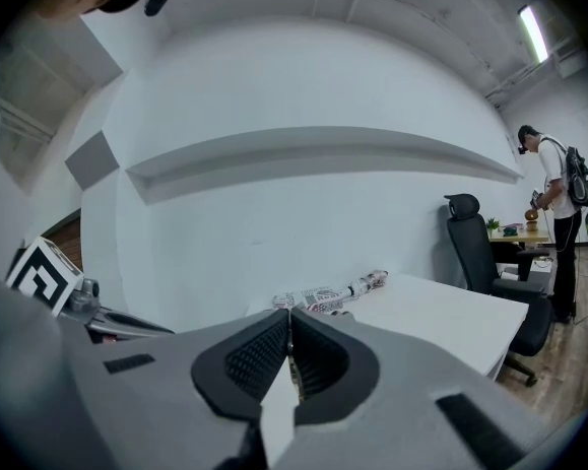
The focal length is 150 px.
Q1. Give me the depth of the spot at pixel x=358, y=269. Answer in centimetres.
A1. around 72.6 centimetres

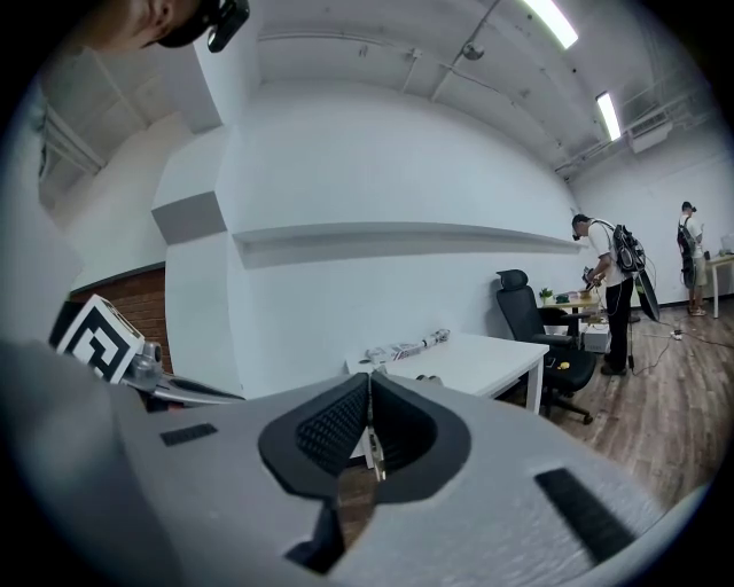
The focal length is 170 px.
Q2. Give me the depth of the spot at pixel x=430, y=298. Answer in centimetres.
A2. around 111.5 centimetres

